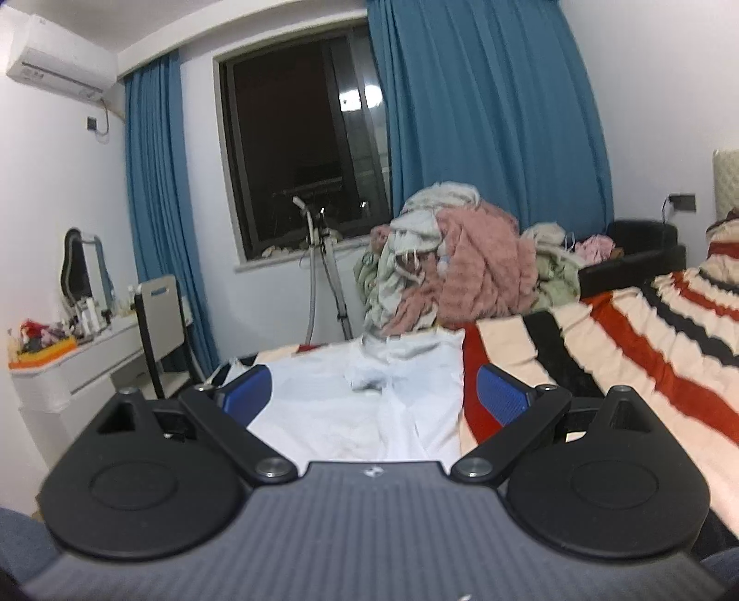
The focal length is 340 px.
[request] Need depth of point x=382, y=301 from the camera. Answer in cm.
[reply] About 155.5 centimetres.
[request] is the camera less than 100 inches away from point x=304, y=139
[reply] Yes.
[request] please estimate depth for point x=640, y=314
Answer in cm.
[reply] About 69.4 centimetres.
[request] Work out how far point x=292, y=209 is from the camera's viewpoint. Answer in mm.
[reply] About 2078 millimetres.
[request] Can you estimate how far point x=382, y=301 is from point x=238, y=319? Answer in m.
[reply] About 1.053 metres.
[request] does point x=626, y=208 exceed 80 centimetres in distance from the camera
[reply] Yes.
